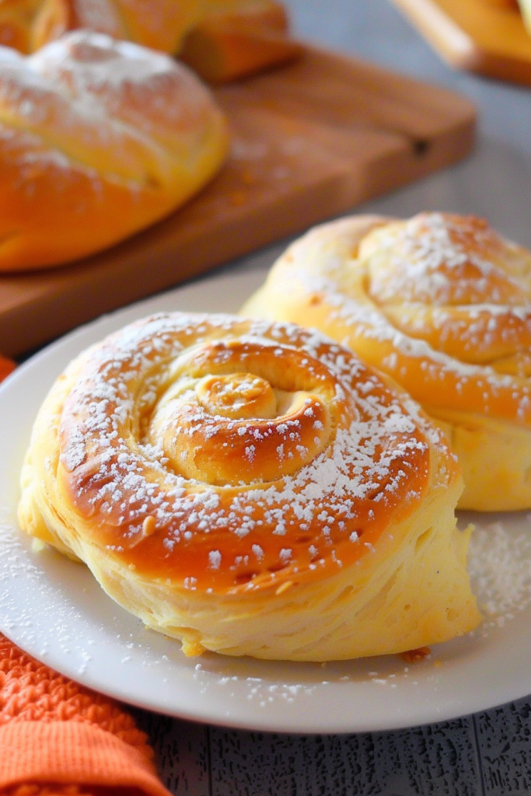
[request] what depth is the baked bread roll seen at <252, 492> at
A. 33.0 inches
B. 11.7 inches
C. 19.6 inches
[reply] B. 11.7 inches
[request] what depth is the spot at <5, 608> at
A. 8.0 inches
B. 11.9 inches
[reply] B. 11.9 inches
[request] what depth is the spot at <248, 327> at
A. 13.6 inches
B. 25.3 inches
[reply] A. 13.6 inches
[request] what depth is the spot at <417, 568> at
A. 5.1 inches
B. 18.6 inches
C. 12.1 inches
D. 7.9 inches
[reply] C. 12.1 inches
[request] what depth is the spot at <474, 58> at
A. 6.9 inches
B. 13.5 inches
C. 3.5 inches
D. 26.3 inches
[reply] B. 13.5 inches
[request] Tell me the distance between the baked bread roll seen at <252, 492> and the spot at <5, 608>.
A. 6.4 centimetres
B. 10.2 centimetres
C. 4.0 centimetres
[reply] A. 6.4 centimetres
